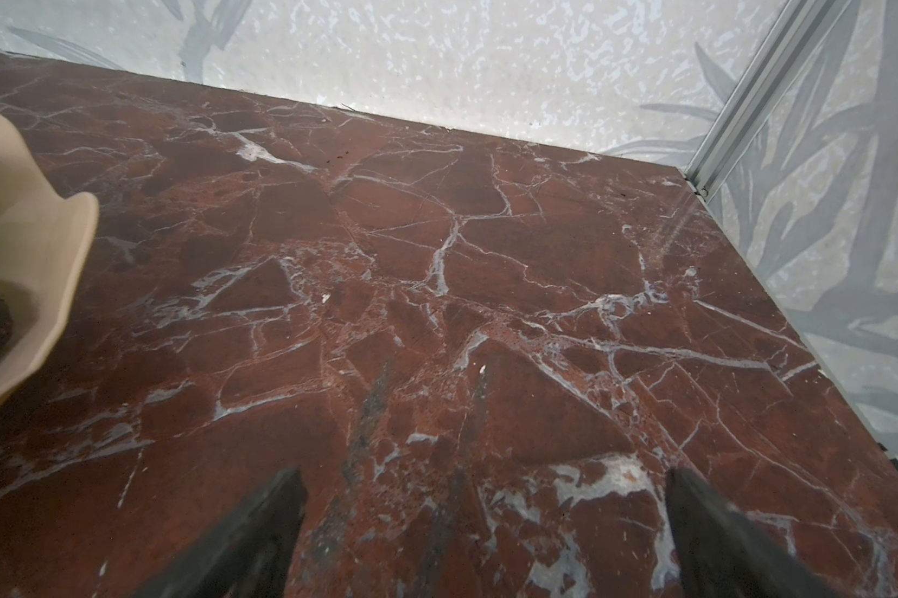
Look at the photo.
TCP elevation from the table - 8 cm
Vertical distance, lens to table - 18 cm
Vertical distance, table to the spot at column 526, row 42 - 8 cm
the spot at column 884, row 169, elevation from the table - 9 cm
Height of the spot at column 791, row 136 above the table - 7 cm
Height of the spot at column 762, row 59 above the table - 11 cm
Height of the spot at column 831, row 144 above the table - 8 cm
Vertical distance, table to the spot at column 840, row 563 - 0 cm
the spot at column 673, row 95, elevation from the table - 6 cm
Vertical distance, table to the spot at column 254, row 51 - 2 cm
